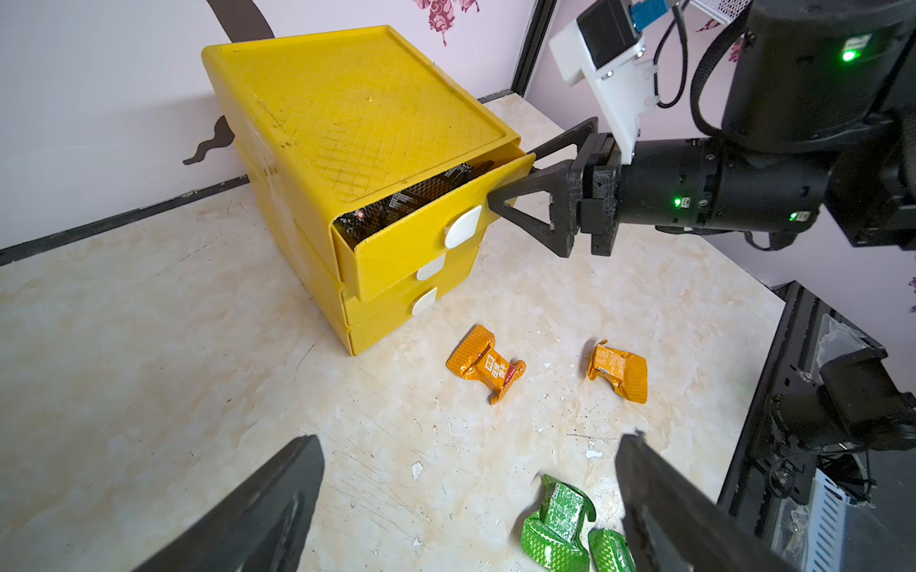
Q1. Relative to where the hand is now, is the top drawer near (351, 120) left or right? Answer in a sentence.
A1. Compared with the jaws, the top drawer near (351, 120) is off to the left.

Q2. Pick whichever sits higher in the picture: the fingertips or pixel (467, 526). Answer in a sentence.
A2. In the picture, the fingertips appear higher than pixel (467, 526).

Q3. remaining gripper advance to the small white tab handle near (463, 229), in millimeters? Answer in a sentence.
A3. The remaining forward travel before the fingers are even with the small white tab handle near (463, 229) is 196 mm.

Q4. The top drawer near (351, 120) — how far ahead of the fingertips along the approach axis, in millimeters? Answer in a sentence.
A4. Looking down the gripper's axis, the fingertips are behind the top drawer near (351, 120) by 215 mm.

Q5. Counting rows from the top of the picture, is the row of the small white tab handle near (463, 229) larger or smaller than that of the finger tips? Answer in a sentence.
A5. The row number is smaller for the small white tab handle near (463, 229).

